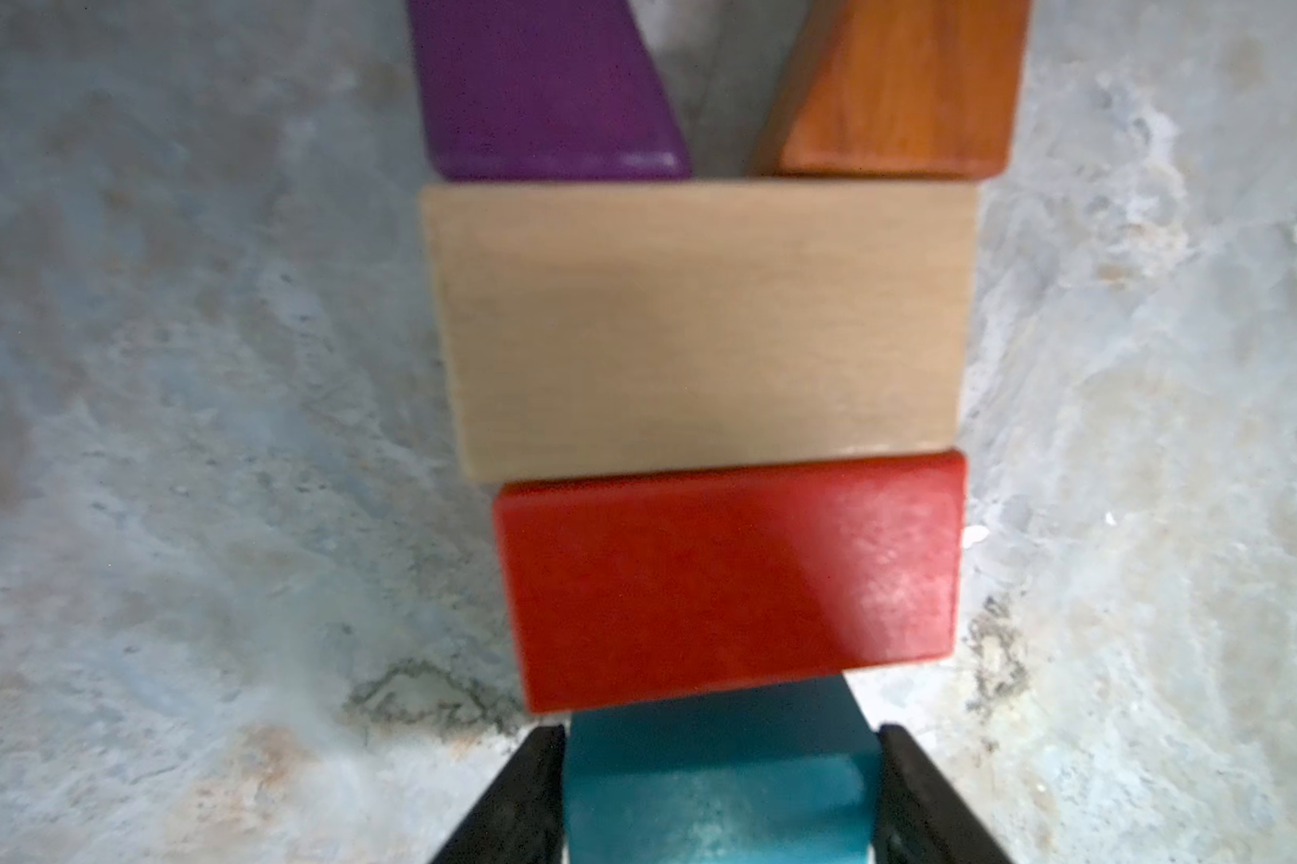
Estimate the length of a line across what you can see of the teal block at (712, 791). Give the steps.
Real size ≈ 4.6 cm
Edges: (563, 809), (880, 771)
Apparent size = √((880 − 563)² + (809 − 771)²) = 319 px
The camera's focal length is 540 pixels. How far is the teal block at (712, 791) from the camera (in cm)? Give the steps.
Depth = focal length × real size / apparent size = 540 × 4.6 / 319 = 7.8 cm
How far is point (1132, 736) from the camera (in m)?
0.125
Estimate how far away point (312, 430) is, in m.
0.084
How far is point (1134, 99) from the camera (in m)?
0.086
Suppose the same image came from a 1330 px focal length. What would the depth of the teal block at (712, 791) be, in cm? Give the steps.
Depth = focal length × real size / apparent size = 1330 × 4.6 / 319 = 19.2 cm
